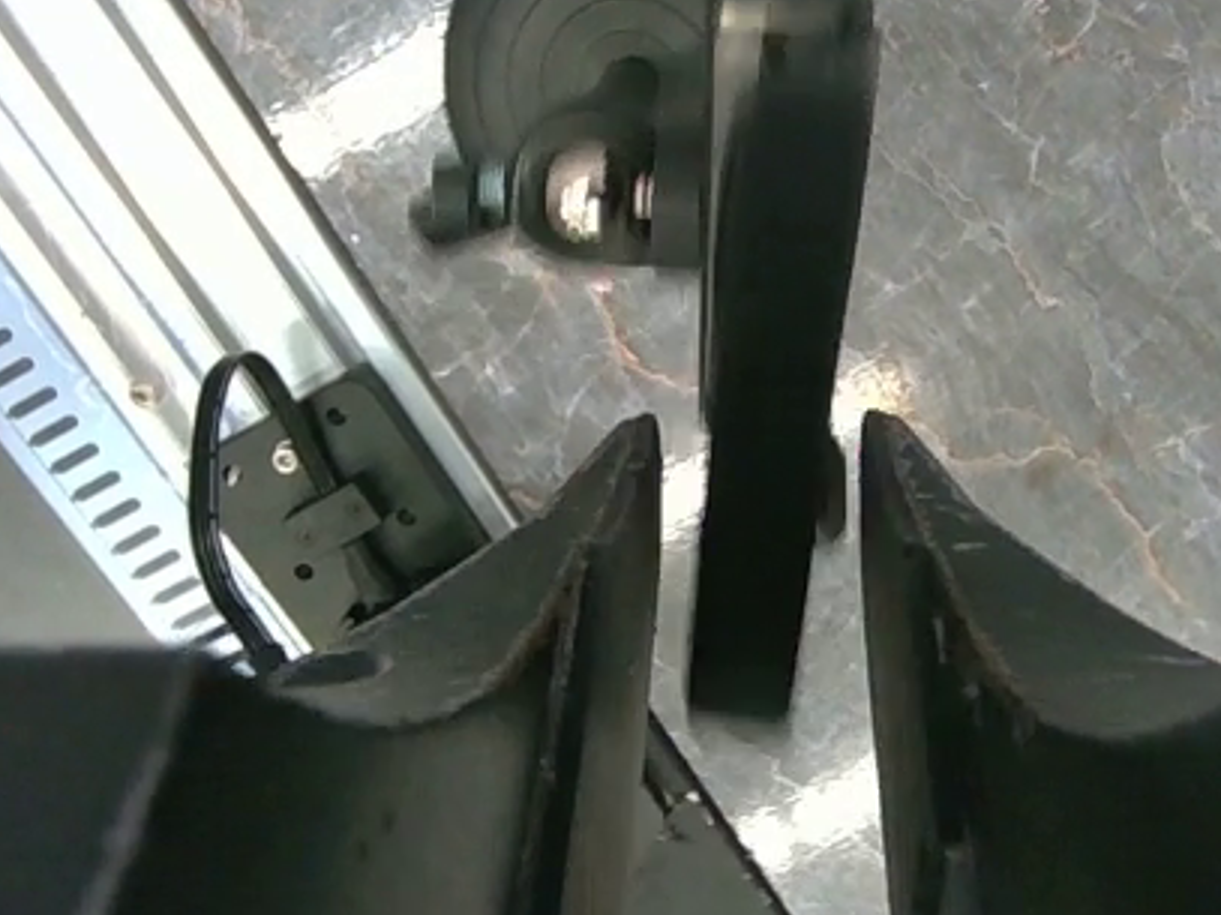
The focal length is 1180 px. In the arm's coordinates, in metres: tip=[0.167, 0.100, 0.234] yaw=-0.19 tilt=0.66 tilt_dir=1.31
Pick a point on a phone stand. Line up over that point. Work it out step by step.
Phone stand: at (589, 10)
Where the gripper would land: (763, 442)
Gap right in the picture ≈ -0.040 m
Gap up in the picture ≈ 0.056 m
Picture right, in the arm's axes = (cos(yaw), sin(yaw)) = (cos(-0.19), sin(-0.19)) = (0.982, -0.189)
Picture up, in the arm's axes = (-sin(yaw), cos(yaw)) = (0.189, 0.982)
Move = gap right · picture right + gap up · picture up = -0.040 · (0.982, -0.189) + 0.056 · (0.189, 0.982) = (-0.029, 0.063) m
Goal = tip + move = (0.167, 0.100) + (-0.029, 0.063) = (0.138, 0.163) m
Length of the move = √((-0.029)² + 0.063²) = 0.069 m
Lined up before the move (within 0.02 m)? 0.069 ≥ 0.02, so no
